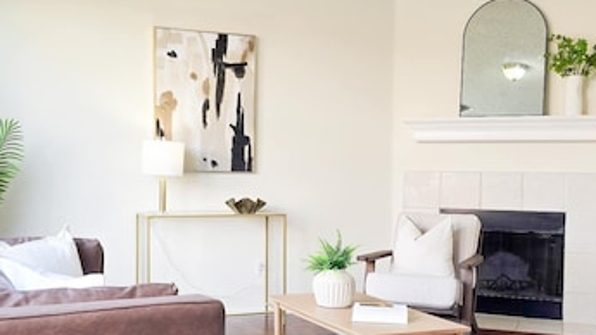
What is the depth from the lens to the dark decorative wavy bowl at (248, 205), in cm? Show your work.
Opposite edges: (225, 204), (267, 204)
True span across the line of sight: about 33.2 cm
Apparent span = 267 - 225 = 42 px
Focal length: about 680 px
Depth = focal length * true span / apparent span = 680 * 33.2 / 42 = 537.5 cm
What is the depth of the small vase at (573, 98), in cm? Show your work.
Opposite edges: (574, 74), (574, 116)
True span across the line of sight: about 32.7 cm
Apparent span = 116 - 74 = 42 px
Depth = focal length * true span / apparent span = 680 * 32.7 / 42 = 529.4 cm
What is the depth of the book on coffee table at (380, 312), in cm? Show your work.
Opposite edges: (351, 312), (408, 315)
True span across the line of sight: about 26.9 cm
Apparent span = sqrt((408 - 351)^2 + (315 - 312)^2) = 57 px
Depth = focal length * true span / apparent span = 680 * 26.9 / 57 = 320.9 cm
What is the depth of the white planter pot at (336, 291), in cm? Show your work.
Opposite edges: (311, 289), (355, 289)
True span across the line of sight: about 22.3 cm
Apparent span = 355 - 311 = 44 px
Depth = focal length * true span / apparent span = 680 * 22.3 / 44 = 344.6 cm
